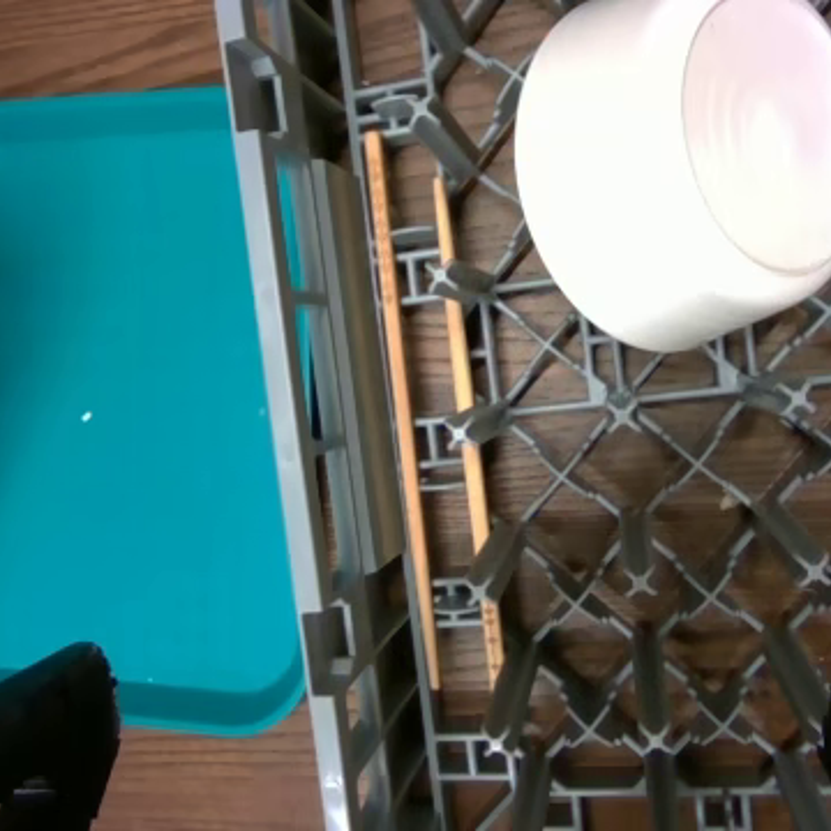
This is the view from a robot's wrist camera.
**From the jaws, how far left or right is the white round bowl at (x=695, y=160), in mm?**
Right 60 millimetres.

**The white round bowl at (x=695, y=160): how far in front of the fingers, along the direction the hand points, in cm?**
14.0 centimetres.

